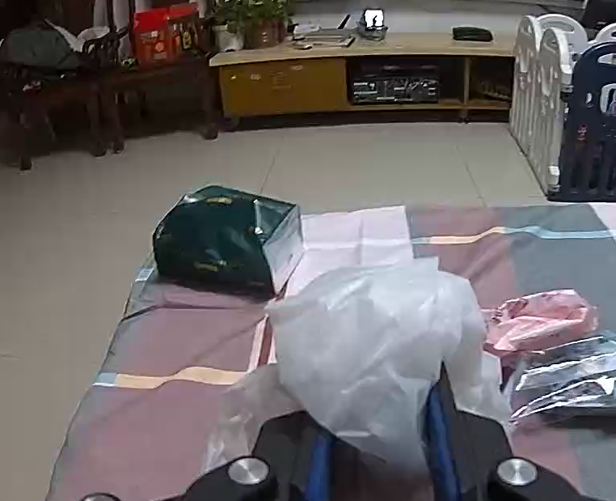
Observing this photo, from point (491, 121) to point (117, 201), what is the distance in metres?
1.84

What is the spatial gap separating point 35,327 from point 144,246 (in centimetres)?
48.9

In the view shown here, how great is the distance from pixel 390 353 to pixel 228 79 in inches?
94.22

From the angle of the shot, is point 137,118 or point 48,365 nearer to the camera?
point 48,365

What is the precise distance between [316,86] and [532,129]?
102.2cm

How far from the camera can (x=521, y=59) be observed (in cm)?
193.0

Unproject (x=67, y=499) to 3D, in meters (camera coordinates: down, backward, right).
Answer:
(0.194, -0.327, -0.199)

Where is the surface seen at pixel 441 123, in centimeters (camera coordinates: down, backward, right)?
(-63.8, -236.2, 65.6)

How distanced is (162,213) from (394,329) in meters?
1.86

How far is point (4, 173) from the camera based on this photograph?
252.1 cm

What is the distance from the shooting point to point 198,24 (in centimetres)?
227.1

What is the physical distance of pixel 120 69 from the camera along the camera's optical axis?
7.514 feet

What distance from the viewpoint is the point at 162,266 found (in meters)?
0.57

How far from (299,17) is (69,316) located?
1951 mm

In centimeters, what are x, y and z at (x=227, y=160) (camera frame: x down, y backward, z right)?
(-40.2, -220.4, -36.8)

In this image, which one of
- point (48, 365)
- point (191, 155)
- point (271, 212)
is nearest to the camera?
point (271, 212)

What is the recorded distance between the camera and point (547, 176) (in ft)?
5.37

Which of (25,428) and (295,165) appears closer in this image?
(25,428)

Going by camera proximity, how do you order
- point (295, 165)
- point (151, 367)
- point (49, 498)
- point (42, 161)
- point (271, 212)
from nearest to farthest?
point (49, 498) < point (151, 367) < point (271, 212) < point (295, 165) < point (42, 161)

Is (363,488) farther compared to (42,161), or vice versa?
(42,161)

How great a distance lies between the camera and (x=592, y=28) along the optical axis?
223.1 centimetres

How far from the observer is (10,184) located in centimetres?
236.7

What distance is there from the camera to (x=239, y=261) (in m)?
0.52
